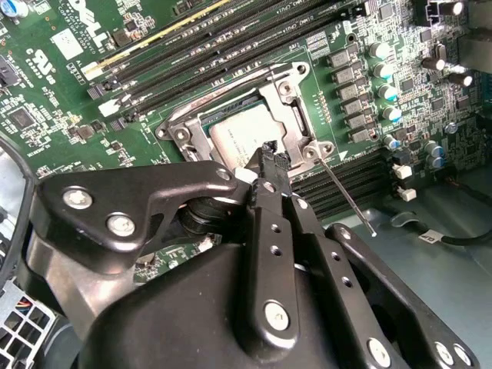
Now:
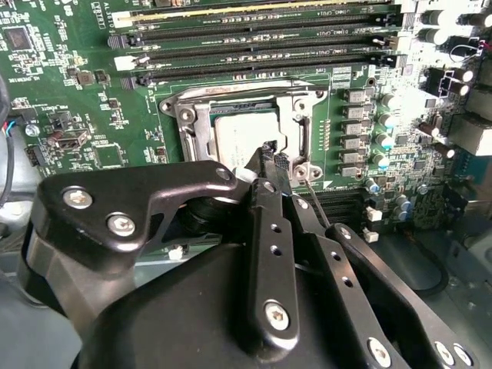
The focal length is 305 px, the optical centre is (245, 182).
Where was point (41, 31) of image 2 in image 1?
[37, 105]
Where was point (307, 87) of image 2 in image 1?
[286, 67]
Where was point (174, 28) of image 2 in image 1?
[143, 59]
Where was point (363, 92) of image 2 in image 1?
[345, 52]
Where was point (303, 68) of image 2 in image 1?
[275, 51]
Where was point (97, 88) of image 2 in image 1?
[98, 137]
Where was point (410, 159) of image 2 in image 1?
[425, 101]
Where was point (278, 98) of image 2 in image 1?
[261, 89]
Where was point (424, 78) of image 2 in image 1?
[409, 12]
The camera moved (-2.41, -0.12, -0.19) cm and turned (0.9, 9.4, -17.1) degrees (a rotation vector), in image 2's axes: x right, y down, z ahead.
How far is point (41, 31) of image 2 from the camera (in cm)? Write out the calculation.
Match in image 1: (37, 105)
Lens distortion: small
With the camera's turn undone = (37, 105) rotated by (-0.9, -9.4, 17.1) degrees = (-6, 27)
Shift in x = -6 − 41 = -47 px
Pixels from centre = -6 − 245 = -251 px
Depth = (focal length × move right − pixels from centre × move ahead) ÷ shift = (305 × (-2.41) − (-251) × (-0.19)) ÷ (-47) = (-735.05 − 47.69) ÷ (-47) = -782.74 ÷ (-47) = 16.7 cm
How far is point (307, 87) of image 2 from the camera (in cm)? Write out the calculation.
Match in image 1: (286, 67)
Lens distortion: small
With the camera's turn undone = (286, 67) rotated by (-0.9, -9.4, 17.1) degrees = (267, 84)
Shift in x = 267 − 307 = -40 px
Pixels from centre = 267 − 245 = 22 px
Depth = (focal length × move right − pixels from centre × move ahead) ÷ shift = (305 × (-2.41) − 22 × (-0.19)) ÷ (-40) = (-735.05 − (-4.18)) ÷ (-40) = -730.87 ÷ (-40) = 18.3 cm
